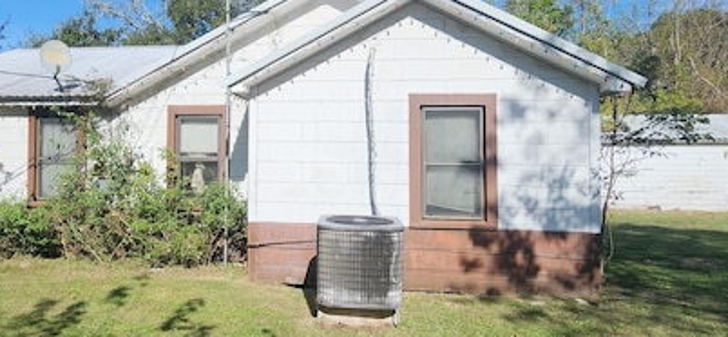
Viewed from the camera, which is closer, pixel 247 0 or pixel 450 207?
pixel 450 207

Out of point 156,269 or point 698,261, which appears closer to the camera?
point 156,269

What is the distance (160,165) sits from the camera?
9.39 meters

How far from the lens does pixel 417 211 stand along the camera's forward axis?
24.2 feet

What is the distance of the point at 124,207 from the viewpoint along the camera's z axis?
856cm

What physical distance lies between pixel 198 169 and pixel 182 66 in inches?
69.8

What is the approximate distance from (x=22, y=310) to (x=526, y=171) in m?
6.08

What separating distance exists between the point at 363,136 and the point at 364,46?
3.88ft

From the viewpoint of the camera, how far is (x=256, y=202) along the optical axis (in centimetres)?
757

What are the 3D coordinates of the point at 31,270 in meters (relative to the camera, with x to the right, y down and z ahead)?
(-4.86, 1.50, 7.95)

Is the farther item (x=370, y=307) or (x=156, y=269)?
(x=156, y=269)

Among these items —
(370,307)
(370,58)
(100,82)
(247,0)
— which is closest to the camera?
(370,307)

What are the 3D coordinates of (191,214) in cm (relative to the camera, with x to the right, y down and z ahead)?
(-267, 71, 859)

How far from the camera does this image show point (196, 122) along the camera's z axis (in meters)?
9.54

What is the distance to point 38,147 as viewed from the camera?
31.7 feet

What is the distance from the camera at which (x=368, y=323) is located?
19.4 feet

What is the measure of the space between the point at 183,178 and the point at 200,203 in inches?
25.4

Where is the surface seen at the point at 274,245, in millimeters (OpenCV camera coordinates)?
(-1214, 1024, 7581)

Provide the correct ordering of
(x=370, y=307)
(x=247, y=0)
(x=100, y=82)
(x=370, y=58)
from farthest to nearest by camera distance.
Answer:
(x=247, y=0) > (x=100, y=82) > (x=370, y=58) > (x=370, y=307)

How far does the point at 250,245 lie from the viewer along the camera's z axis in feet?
24.9

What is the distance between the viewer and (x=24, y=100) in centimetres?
912

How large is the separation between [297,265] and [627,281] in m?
4.61

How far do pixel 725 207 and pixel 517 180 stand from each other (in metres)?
16.7
